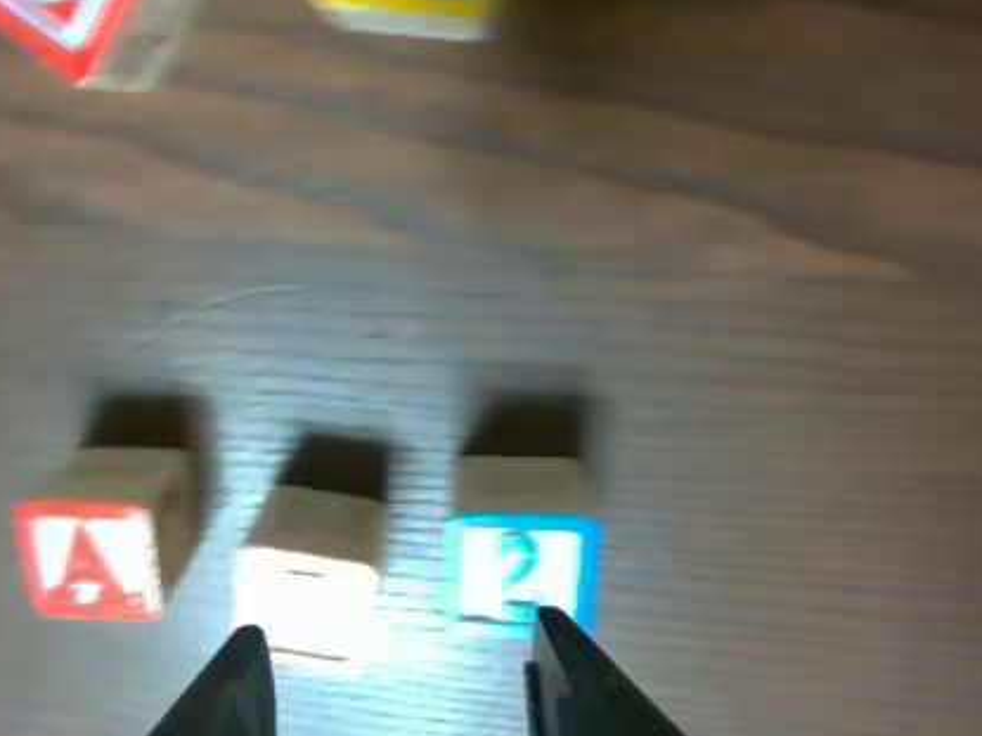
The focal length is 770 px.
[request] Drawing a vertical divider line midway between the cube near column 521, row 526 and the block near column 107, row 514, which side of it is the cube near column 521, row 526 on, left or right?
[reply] right
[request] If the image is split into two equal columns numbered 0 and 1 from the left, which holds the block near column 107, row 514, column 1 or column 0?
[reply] column 0
